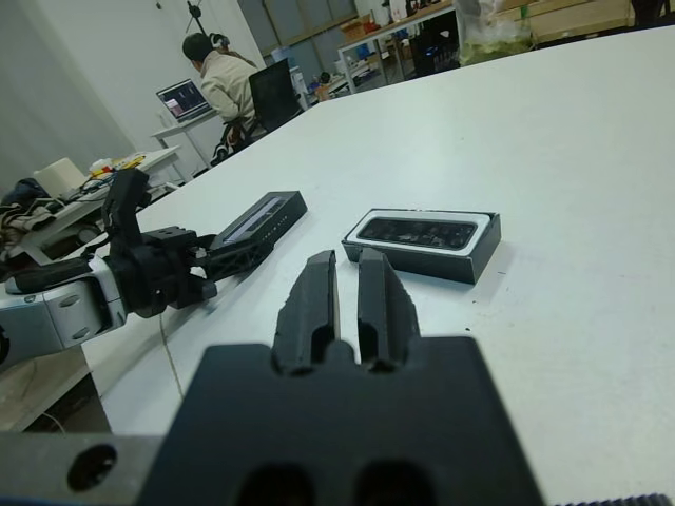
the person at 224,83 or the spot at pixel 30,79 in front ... person at 224,83
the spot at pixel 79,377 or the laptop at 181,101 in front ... spot at pixel 79,377
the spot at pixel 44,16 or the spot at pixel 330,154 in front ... spot at pixel 330,154
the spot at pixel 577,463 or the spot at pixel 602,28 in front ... spot at pixel 577,463
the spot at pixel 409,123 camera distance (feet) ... 1.6
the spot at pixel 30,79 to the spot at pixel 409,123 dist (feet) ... 12.7
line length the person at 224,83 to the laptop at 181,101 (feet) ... 2.6
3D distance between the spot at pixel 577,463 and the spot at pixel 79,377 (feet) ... 6.3
